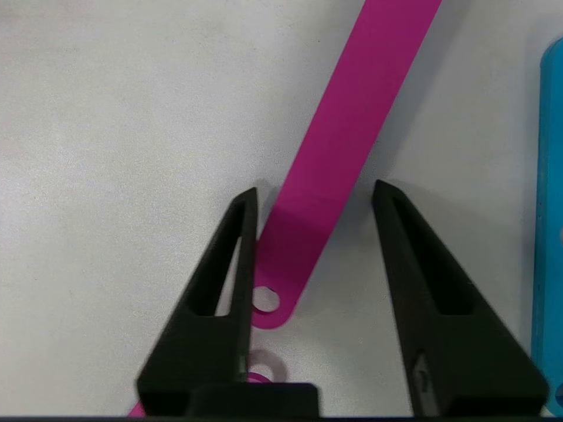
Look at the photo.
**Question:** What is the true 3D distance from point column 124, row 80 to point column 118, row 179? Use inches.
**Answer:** 1.4in

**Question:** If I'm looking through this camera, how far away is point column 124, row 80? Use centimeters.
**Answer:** 13.4cm

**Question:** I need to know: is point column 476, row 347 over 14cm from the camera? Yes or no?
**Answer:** no

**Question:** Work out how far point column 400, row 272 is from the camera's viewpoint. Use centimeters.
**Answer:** 10.9cm

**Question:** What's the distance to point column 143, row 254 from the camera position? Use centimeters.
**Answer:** 13.9cm

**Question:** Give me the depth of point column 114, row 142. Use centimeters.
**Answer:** 13.6cm

